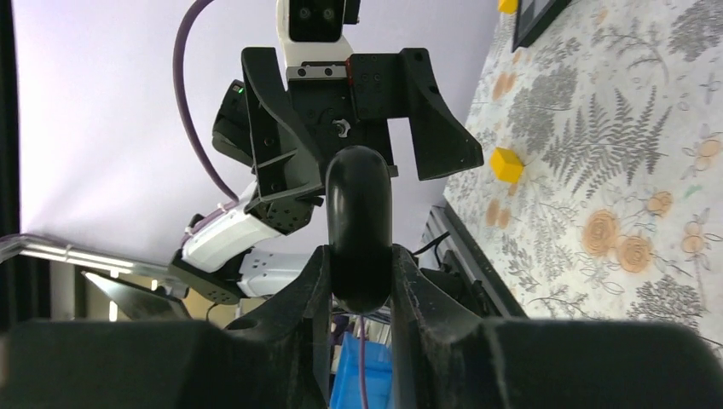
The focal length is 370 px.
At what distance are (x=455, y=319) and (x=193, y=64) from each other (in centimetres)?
81.5

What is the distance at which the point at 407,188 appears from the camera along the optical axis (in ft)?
2.737

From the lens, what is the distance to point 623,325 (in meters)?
0.033

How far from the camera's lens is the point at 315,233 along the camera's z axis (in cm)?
85.5

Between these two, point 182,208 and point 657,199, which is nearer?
point 657,199

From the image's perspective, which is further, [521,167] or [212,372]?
[521,167]

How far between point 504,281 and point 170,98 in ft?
2.399

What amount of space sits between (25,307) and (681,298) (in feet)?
10.809

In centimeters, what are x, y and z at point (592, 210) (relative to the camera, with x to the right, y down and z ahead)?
(19.8, 0.1, 31.9)

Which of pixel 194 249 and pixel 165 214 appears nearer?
pixel 194 249

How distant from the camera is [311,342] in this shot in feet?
0.264

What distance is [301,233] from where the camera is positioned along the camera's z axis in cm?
85.2

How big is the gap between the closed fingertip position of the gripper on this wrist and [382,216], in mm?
27

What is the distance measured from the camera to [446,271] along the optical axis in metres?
0.604

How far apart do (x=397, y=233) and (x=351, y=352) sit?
0.997ft

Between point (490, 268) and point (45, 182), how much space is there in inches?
38.05

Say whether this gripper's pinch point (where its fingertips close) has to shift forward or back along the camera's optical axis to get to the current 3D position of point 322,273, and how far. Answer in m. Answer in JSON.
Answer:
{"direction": "back", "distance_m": 0.039}

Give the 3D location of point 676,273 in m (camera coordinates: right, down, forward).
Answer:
(0.197, 0.041, 0.230)

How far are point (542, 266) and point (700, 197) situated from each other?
0.534ft

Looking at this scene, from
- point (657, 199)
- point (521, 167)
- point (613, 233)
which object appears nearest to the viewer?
point (657, 199)

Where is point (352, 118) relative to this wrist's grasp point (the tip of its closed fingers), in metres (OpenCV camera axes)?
(-0.009, -0.087, 0.130)

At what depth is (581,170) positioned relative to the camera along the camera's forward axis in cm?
34.5

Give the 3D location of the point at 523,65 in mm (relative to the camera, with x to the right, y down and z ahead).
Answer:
(226, -206, 525)

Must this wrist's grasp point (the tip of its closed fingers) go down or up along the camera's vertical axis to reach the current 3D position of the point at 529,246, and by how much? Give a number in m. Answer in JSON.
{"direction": "down", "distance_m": 0.024}

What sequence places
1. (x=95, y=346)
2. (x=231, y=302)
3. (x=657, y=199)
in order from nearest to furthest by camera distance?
1. (x=95, y=346)
2. (x=657, y=199)
3. (x=231, y=302)

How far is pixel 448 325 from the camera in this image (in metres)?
0.071

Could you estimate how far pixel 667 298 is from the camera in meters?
0.233
